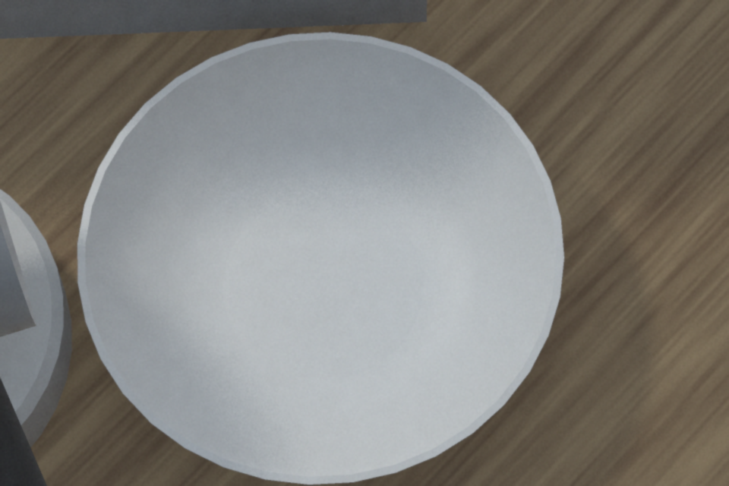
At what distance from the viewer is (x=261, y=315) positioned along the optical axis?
40.66 inches

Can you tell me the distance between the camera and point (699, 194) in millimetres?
1053

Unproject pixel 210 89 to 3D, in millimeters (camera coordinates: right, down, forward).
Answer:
(-61, -61, 1039)

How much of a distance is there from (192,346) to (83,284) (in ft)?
0.173

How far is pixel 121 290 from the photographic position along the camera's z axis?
3.335 ft

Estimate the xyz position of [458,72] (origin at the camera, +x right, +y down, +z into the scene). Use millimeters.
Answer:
(37, -67, 1031)

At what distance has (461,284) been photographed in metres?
1.034

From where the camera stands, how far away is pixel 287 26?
3.558 feet

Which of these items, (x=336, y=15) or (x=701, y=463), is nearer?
(x=701, y=463)

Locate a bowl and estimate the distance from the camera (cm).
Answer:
[320, 258], 104.1 cm

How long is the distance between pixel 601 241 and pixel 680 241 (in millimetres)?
32

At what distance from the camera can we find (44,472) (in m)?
1.014

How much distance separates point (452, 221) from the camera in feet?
3.419

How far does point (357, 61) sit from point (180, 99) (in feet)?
0.236

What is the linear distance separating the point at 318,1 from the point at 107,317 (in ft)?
0.529

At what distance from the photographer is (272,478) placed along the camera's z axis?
0.969 m
